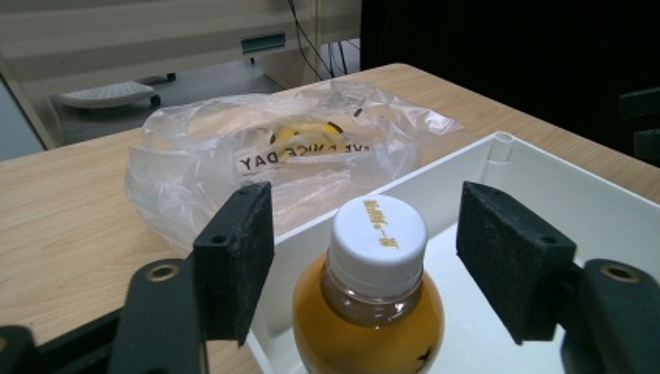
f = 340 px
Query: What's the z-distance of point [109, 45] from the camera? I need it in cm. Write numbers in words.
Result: One hundred nineteen centimetres.
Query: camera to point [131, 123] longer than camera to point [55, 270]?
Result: Yes.
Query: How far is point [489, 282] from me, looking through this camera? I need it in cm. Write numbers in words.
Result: Nine centimetres.
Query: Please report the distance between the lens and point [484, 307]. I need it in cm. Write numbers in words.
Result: Twenty-seven centimetres.
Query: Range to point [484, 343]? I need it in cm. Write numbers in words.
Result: Twenty-five centimetres.
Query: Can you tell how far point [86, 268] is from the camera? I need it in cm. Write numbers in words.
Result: Twenty-nine centimetres.
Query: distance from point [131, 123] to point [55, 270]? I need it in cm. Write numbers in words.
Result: One hundred fifty-nine centimetres.
